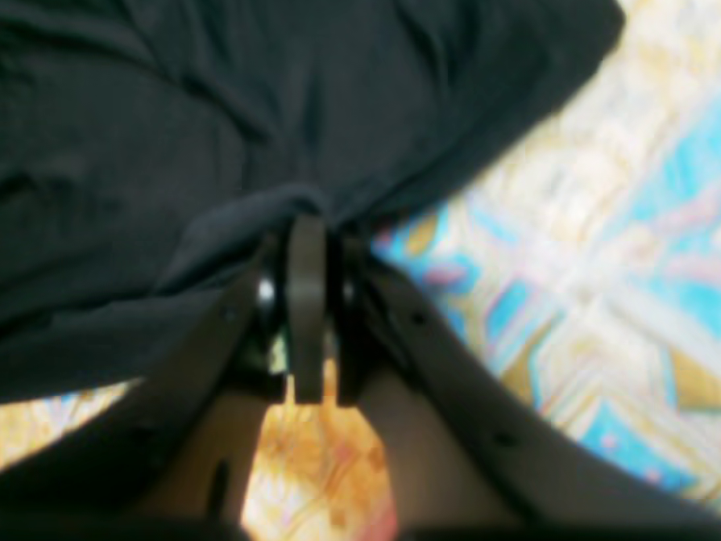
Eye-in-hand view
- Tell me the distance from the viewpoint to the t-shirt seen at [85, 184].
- 9.1 inches.
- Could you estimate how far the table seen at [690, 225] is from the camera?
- 5.0 inches.
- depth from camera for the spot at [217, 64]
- 7.6 inches.
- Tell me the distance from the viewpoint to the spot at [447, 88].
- 5.8 inches.
